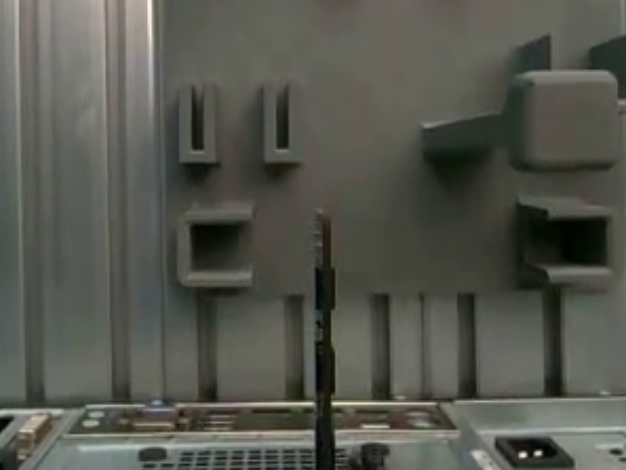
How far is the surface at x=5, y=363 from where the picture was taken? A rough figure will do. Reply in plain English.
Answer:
I'd say 38 centimeters.
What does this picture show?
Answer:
A grey panel with several raised holders stands against ridged metal, with a thin dark upright piece in front and metal-framed parts with connectors along the bottom.
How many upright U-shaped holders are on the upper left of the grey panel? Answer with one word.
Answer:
Two
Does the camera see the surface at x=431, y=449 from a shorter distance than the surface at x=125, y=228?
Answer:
yes
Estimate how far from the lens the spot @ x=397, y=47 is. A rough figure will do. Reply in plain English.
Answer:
37 centimeters from the camera.
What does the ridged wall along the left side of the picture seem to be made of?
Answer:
Bare, shiny metal
